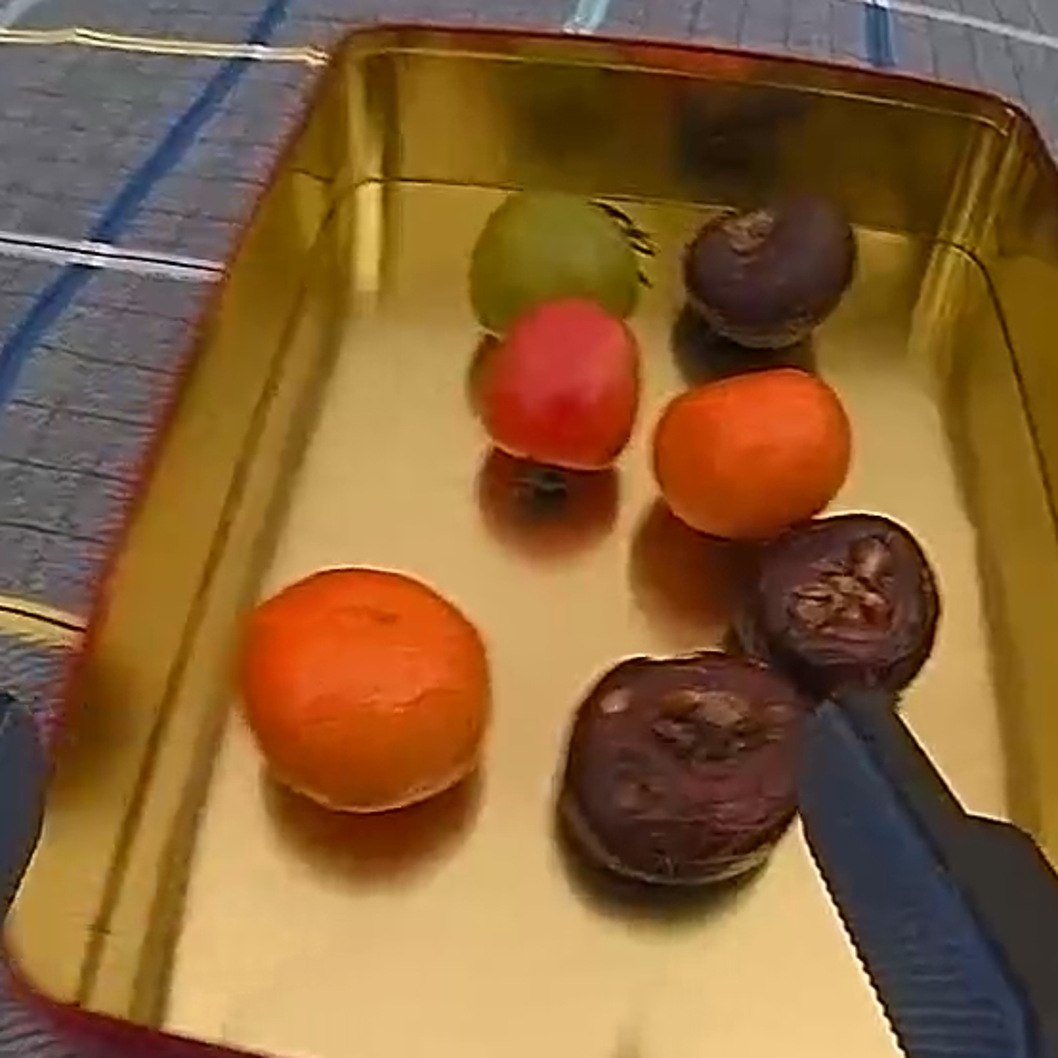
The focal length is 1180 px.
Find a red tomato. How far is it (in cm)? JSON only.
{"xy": [564, 375], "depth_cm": 22.7}
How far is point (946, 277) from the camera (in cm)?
29.2
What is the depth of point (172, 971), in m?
0.171
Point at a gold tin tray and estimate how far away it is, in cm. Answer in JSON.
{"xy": [436, 952], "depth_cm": 17.6}
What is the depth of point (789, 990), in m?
0.169
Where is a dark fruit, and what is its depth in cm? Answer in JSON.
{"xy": [680, 770], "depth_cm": 17.2}
